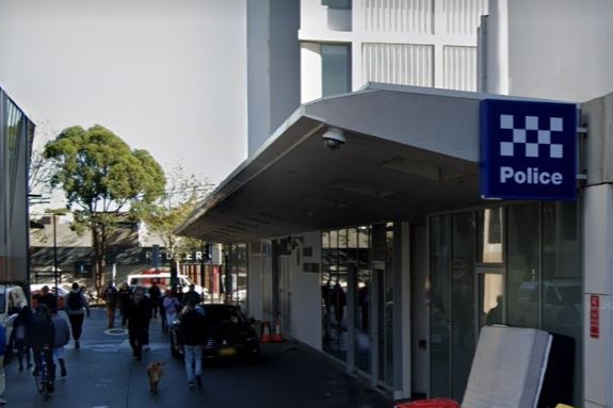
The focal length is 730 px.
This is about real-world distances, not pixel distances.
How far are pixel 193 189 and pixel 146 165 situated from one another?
383 cm

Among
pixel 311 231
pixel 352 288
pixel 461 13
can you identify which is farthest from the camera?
pixel 461 13

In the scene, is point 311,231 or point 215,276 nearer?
point 311,231

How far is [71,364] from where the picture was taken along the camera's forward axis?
1701 centimetres

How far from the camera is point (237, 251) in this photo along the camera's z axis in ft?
108

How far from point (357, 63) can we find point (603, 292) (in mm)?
21080

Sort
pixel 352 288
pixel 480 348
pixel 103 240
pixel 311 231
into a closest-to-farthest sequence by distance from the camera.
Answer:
pixel 480 348, pixel 352 288, pixel 311 231, pixel 103 240

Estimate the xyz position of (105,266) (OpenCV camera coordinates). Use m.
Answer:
(-16.35, 5.10, 58.19)

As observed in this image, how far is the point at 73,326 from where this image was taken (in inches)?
791

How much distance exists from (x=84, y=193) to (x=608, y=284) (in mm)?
45609

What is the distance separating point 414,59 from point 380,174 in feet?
67.4

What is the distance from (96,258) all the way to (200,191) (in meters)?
8.71

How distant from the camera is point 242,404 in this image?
39.0 feet

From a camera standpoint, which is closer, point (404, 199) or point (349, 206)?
point (404, 199)

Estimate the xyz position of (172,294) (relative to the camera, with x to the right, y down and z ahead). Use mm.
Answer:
(-4233, 2855, 22684)

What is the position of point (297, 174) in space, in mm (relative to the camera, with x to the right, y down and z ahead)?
(-108, -369, 9047)

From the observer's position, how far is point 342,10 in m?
26.6

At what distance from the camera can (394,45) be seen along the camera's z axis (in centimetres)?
2703

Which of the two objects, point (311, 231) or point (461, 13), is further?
point (461, 13)

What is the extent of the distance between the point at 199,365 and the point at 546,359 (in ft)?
26.3

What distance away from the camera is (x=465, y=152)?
647 cm

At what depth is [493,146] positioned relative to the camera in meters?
6.44

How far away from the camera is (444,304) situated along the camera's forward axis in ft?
33.6
